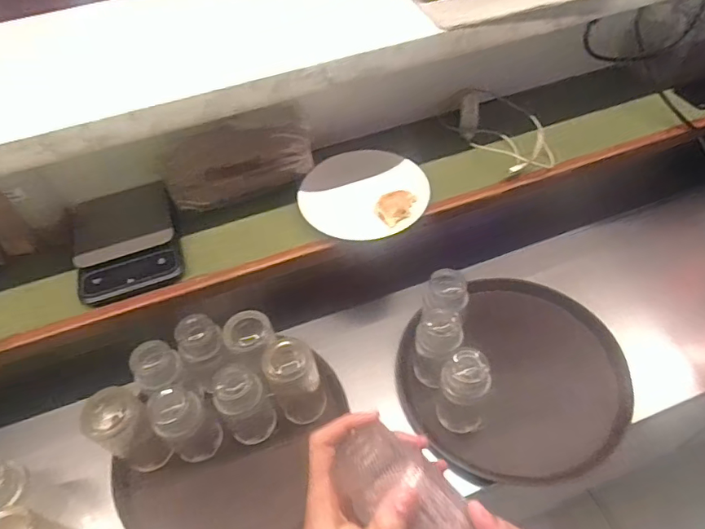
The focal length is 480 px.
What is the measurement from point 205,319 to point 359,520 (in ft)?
1.405

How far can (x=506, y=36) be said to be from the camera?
635mm

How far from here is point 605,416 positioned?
73.1cm

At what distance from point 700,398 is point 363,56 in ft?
4.959

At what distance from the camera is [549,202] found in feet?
4.365

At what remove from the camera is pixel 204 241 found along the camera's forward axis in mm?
767

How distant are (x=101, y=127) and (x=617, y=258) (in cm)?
145.0

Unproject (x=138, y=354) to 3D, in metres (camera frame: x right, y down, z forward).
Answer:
(-0.299, 0.125, 0.675)

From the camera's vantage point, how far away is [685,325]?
1445 mm

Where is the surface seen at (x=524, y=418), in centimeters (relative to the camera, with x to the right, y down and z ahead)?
(27.4, 24.5, 76.5)

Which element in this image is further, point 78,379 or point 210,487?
point 78,379

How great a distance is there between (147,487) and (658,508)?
1.444 m

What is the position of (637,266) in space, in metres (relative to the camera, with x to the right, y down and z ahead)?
(0.863, 0.007, 1.455)

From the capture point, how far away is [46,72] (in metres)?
0.714

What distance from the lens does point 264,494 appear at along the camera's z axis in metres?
0.709

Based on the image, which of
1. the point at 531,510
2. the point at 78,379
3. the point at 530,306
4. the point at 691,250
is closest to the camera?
the point at 530,306

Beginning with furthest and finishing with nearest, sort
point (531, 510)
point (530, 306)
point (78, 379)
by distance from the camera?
1. point (531, 510)
2. point (78, 379)
3. point (530, 306)

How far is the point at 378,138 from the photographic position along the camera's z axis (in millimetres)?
963

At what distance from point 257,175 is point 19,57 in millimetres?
367

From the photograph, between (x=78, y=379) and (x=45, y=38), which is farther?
(x=78, y=379)

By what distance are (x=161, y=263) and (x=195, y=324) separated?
9.8cm

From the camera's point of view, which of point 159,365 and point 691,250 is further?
point 691,250

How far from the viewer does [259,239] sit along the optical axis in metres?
0.790
